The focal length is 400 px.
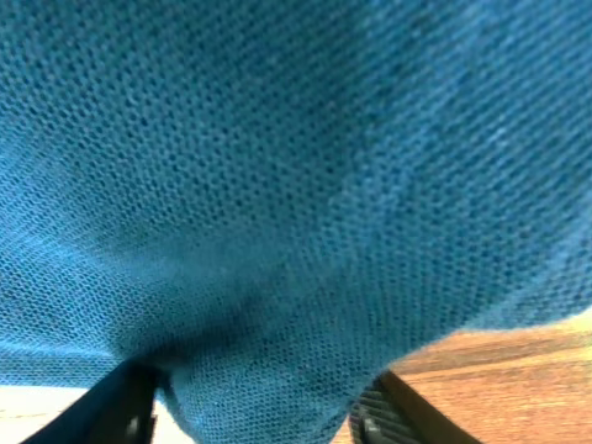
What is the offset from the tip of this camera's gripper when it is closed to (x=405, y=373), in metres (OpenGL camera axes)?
(0.036, -0.003, -0.008)

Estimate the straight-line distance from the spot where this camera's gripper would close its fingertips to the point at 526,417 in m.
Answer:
0.08

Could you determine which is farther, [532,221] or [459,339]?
[459,339]

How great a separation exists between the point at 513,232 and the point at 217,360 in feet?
0.19

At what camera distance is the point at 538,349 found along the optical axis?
0.311 feet

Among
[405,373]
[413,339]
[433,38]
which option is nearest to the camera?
[433,38]

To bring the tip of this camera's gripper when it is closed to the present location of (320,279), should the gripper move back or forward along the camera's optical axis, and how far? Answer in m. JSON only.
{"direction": "back", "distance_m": 0.028}

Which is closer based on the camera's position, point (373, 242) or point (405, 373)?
point (373, 242)

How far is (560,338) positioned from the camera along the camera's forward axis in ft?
0.30

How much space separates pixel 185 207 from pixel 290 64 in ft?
0.08

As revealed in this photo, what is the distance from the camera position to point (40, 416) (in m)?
0.12

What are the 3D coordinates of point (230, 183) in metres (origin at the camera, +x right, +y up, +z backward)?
(-0.010, 0.006, -0.057)

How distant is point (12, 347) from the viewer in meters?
0.08

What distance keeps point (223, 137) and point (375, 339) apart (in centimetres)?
4.5

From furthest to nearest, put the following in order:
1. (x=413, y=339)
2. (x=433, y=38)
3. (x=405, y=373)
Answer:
(x=405, y=373) > (x=413, y=339) > (x=433, y=38)

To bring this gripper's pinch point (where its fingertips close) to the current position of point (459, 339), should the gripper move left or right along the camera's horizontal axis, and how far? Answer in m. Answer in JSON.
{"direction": "right", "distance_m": 0.045}

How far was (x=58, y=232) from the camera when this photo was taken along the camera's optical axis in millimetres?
64

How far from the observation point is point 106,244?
6.5 cm

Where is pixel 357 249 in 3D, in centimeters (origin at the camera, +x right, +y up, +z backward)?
(0.9, -0.4, -6.3)

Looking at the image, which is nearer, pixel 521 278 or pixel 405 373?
pixel 521 278

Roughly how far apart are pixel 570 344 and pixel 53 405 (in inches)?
5.47

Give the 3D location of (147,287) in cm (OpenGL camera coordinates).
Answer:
(-2.8, -1.2, -7.2)

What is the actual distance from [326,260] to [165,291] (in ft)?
0.10

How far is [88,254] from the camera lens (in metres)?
0.07

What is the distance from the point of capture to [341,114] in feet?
0.17

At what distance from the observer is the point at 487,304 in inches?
2.63
